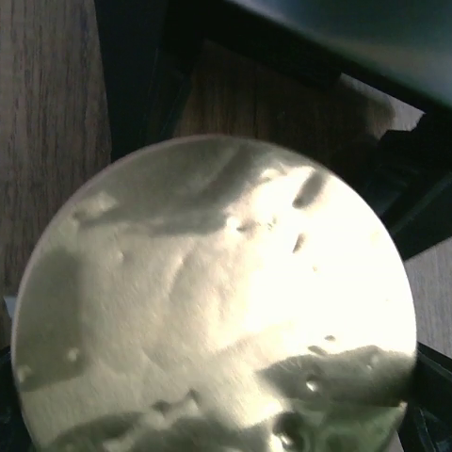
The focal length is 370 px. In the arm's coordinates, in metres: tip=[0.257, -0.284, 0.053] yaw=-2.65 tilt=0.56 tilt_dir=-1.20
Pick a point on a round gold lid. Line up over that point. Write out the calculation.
Round gold lid: at (215, 301)
Going straight down, the gripper lands at: (214, 363)
Offset right in the picture ≈ -0.001 m
Offset up in the picture ≈ 0.017 m
Picture right, in the arm's axes = (cos(yaw), sin(yaw)) = (cos(-2.65), sin(-2.65)) = (-0.882, -0.472)
Picture up, in the arm's axes = (-sin(yaw), cos(yaw)) = (0.472, -0.882)
Move = offset right × picture right + offset up × picture up = -0.001 × (-0.882, -0.472) + 0.017 × (0.472, -0.882) = (0.009, -0.015) m
New position = tip + move = (0.257, -0.284) + (0.009, -0.015) = (0.266, -0.299) m
Distance to move = √(0.009² + (-0.015)²) = 0.017 m
Lined up before moving (within 0.02 m)? 0.017 < 0.02, so yes
